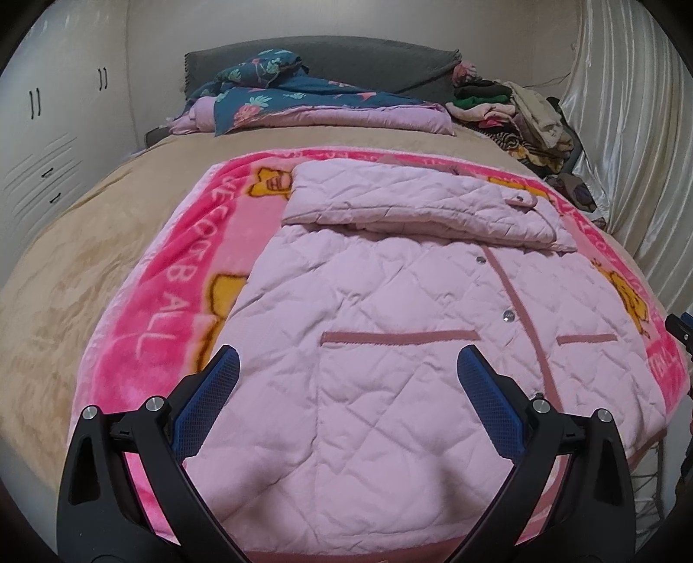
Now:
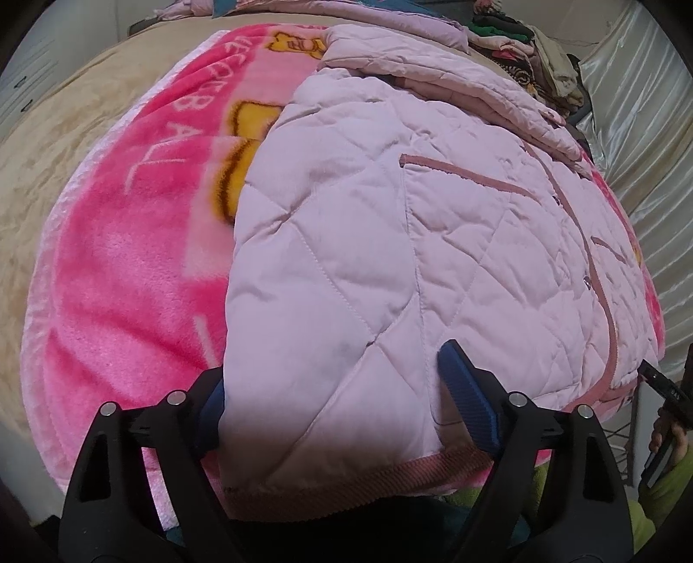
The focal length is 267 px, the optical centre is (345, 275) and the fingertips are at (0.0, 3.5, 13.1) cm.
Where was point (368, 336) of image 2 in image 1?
[270, 480]
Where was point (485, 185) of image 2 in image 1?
[402, 344]
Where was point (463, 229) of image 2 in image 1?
[363, 398]
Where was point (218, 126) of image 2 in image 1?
[199, 301]
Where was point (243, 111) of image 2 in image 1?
[217, 285]
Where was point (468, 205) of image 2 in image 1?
[370, 377]
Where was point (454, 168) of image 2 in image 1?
[369, 336]
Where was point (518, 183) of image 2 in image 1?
[451, 323]
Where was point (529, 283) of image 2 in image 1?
[424, 436]
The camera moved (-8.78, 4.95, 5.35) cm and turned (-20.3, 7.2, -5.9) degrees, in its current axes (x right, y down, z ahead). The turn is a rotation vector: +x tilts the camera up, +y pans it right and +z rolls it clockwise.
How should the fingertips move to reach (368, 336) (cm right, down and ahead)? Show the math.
In image 1: (270, 480)
Lens distortion: too large to triangulate
Depth ≈ 10.6 cm
Right of the camera = (x − centre x) × depth ÷ focal length = (368 − 345) × 10.6 ÷ 267 = 0.9 cm
Down from the camera = (y − centre y) × depth ÷ focal length = (336 − 275) × 10.6 ÷ 267 = 2.4 cm
From the fingertips = (right, down, depth) − fingertips = (0.9, 2.4, 10.6) − (0.0, 3.5, 13.1) = (0.9, -1.1, -2.5) cm
Between the fingers? maybe
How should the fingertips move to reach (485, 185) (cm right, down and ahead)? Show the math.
In image 1: (402, 344)
Lens distortion: too large to triangulate
Depth ≈ 17.3 cm
Right of the camera ≈ 10.6 cm
Down from the camera ≈ -6.8 cm
From the fingertips = (right, down, depth) − fingertips = (10.6, -6.8, 17.3) − (0.0, 3.5, 13.1) = (10.6, -10.3, 4.2) cm
Between the fingers? no
